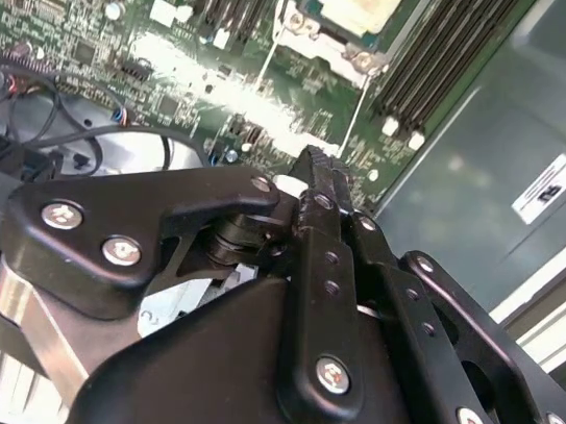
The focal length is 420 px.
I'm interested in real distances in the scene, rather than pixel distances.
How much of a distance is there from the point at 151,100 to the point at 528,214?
0.742ft

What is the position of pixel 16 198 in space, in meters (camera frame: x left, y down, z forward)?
(0.044, -0.002, 0.068)

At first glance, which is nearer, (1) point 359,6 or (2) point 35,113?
(1) point 359,6

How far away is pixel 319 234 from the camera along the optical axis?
99mm

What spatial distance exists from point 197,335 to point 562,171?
168mm

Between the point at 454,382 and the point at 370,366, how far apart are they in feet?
0.049

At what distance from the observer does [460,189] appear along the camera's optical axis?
225mm

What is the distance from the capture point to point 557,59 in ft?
0.645

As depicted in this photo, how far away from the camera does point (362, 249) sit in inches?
4.50

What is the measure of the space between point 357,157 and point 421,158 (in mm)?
43

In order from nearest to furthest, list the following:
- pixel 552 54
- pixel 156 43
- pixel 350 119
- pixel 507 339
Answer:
pixel 507 339, pixel 552 54, pixel 156 43, pixel 350 119

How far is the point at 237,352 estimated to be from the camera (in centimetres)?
6.7

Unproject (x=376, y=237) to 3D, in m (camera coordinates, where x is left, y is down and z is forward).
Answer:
(-0.029, 0.008, 0.126)

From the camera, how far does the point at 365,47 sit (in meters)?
0.241

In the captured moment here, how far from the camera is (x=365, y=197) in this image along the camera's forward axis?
0.305m

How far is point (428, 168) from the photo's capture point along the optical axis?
0.266 meters

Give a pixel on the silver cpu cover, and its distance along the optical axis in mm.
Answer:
(308,38), 237 mm

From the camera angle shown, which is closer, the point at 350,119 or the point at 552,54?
the point at 552,54
